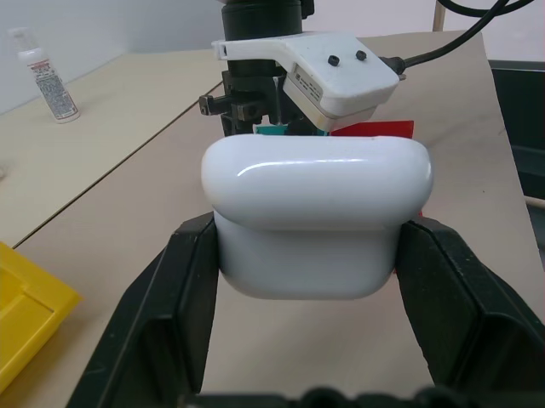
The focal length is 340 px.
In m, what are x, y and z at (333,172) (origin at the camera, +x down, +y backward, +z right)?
(-0.007, -0.071, 0.013)

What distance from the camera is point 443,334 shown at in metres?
0.070

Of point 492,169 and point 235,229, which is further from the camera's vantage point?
point 492,169

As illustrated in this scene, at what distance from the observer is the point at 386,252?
0.087 meters

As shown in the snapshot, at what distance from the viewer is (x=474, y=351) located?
63 millimetres

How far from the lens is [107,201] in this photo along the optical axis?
0.324 meters

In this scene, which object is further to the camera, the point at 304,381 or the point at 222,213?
the point at 304,381

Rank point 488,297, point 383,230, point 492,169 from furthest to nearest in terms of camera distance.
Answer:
1. point 492,169
2. point 383,230
3. point 488,297

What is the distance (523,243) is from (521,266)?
22mm

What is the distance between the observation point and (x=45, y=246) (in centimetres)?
28.2

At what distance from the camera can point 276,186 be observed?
2.81 inches

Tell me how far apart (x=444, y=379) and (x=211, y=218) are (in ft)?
0.215

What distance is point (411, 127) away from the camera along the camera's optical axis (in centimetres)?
28.8

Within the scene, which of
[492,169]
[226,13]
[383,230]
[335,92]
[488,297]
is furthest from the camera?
[492,169]

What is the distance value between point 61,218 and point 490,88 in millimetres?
484

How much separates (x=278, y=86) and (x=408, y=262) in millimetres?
139

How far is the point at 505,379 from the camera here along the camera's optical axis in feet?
0.199

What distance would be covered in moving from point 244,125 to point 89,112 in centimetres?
43.5

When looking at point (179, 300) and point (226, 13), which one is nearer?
point (179, 300)

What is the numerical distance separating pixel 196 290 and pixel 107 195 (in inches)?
11.82

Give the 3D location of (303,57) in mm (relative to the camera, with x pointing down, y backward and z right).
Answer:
(-69, -157, 16)

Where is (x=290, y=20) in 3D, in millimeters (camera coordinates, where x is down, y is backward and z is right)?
(-106, -192, 12)

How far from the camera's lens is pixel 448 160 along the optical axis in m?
0.289
